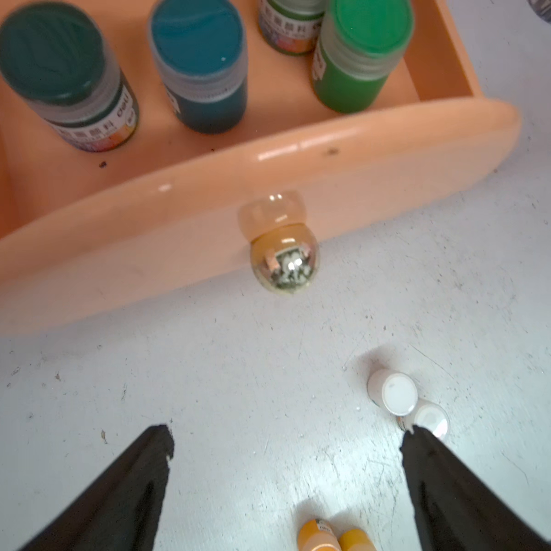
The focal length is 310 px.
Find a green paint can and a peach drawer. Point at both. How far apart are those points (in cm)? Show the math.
Green paint can: pixel (367, 31), depth ≈ 11.4 cm
Peach drawer: pixel (79, 232), depth ≈ 6.2 cm
Offset across the image ≈ 10.4 cm
Depth offset = 11.4 − 6.2 = 5.2 cm
Distance = √(offset across the image² + depth offset²) = √(10.4² + 5.2²) = 11.6 cm
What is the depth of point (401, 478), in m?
0.279
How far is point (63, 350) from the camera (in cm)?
27.2
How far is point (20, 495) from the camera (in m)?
0.249
